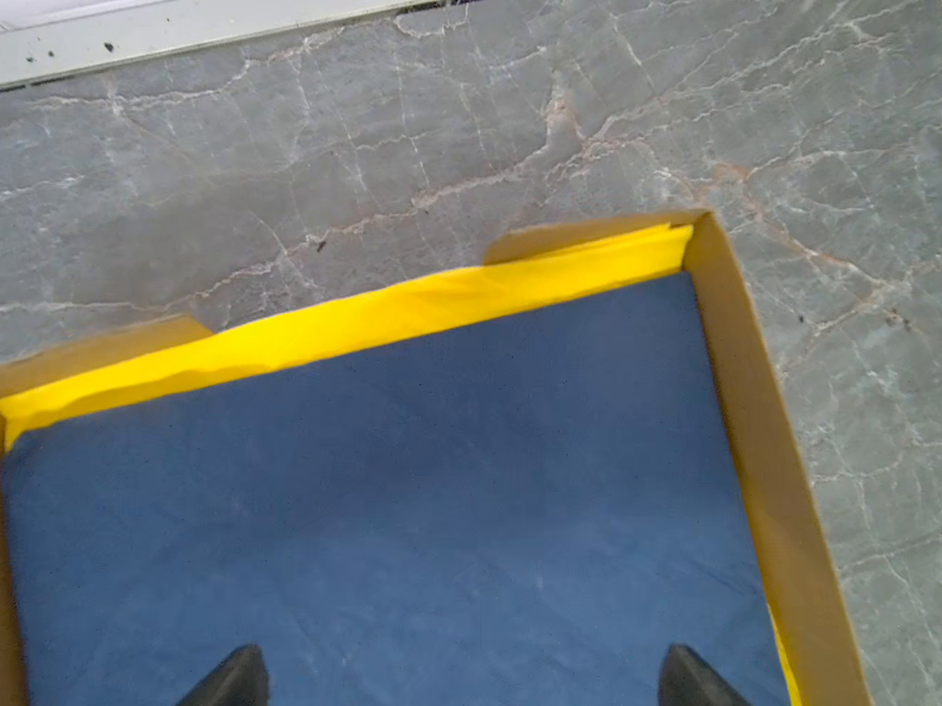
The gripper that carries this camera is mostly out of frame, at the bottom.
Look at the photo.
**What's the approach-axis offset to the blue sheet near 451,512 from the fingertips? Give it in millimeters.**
approx. 47mm

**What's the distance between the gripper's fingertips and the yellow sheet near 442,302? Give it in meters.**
approx. 0.090m

